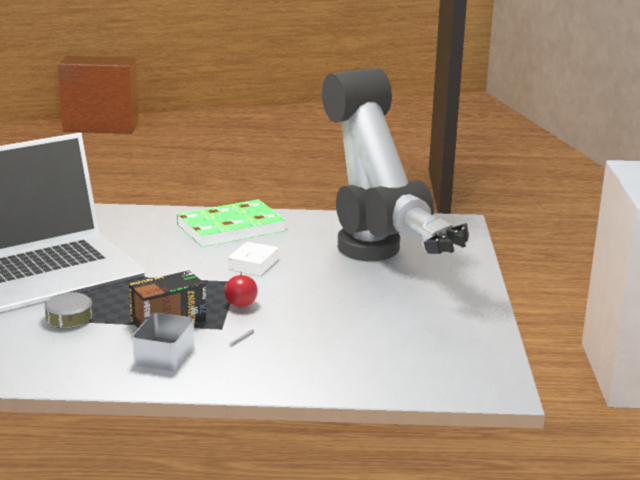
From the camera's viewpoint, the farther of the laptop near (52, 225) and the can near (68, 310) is the laptop.
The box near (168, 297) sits 6.4 feet from the camera.
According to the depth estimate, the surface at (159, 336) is 6.4 feet from the camera.
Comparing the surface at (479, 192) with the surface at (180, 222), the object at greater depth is the surface at (479, 192).
